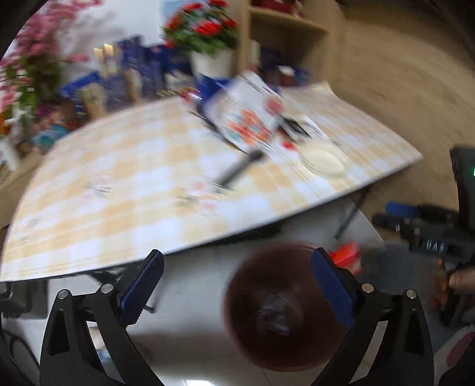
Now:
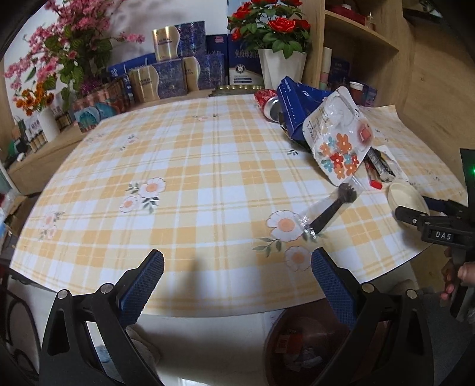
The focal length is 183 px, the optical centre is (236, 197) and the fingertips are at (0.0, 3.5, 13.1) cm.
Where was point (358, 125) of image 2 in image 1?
[265, 100]
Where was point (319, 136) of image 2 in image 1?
[224, 115]
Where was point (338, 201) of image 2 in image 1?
[247, 162]
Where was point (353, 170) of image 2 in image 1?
[263, 137]
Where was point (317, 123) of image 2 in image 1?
[220, 105]
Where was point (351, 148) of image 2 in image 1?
[258, 120]
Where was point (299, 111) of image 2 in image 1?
[207, 98]
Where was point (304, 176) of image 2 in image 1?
[219, 150]
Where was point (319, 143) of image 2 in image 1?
[224, 121]
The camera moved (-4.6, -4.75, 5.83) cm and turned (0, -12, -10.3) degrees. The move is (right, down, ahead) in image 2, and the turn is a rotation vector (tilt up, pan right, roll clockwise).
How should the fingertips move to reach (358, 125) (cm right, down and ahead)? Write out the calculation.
Same point in image 1: (265, 100)
Lens distortion: too large to triangulate
Depth by eye ≈ 23.0 cm
Right of the camera ≈ 19.8 cm
Down from the camera ≈ -11.6 cm
Offset = (right, down, depth) - fingertips = (19.8, -11.6, 23.0) - (0.0, 3.5, 13.1) = (19.8, -15.1, 9.9) cm
Between the fingers? no
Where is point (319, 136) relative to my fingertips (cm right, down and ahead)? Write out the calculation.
Same point in image 1: (224, 115)
Lens distortion: too large to triangulate
Depth by eye ≈ 21.4 cm
Right of the camera ≈ 11.0 cm
Down from the camera ≈ -8.0 cm
Offset = (right, down, depth) - fingertips = (11.0, -8.0, 21.4) - (0.0, 3.5, 13.1) = (11.0, -11.5, 8.3) cm
Between the fingers? no
